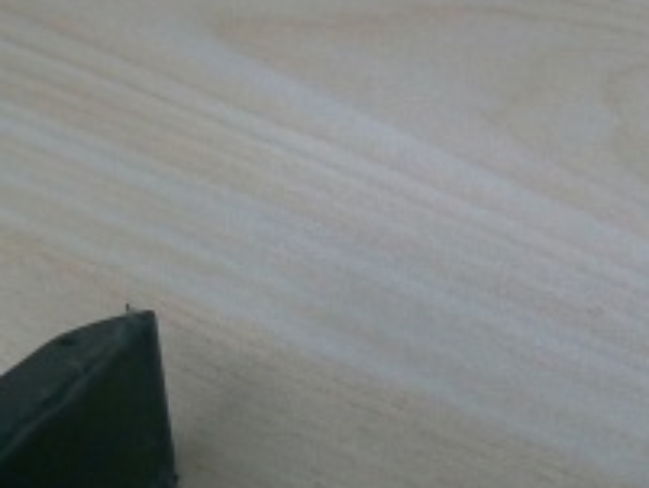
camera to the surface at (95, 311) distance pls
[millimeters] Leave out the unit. 117
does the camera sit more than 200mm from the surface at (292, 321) No.
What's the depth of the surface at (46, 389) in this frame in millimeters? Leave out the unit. 68
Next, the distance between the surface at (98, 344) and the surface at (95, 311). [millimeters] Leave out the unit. 44
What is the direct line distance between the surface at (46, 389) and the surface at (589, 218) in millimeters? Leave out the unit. 83
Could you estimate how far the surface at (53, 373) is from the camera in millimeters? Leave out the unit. 71
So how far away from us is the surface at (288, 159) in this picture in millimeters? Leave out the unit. 126
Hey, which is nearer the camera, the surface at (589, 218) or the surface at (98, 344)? surface at (98, 344)
